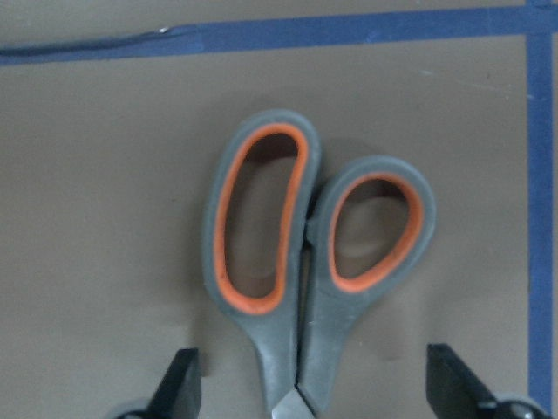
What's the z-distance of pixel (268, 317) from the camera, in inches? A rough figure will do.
The depth of pixel (268, 317) is 5in.
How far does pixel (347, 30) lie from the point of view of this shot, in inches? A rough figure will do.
Pixel (347, 30) lies at roughly 6in from the camera.
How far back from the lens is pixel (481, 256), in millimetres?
The distance between the lens and pixel (481, 256) is 152mm.
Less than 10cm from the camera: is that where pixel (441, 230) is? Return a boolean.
False
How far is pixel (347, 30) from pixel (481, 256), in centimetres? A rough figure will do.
The distance of pixel (347, 30) from pixel (481, 256) is about 10cm.
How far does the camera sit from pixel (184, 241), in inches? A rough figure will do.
The camera is separated from pixel (184, 241) by 6in.
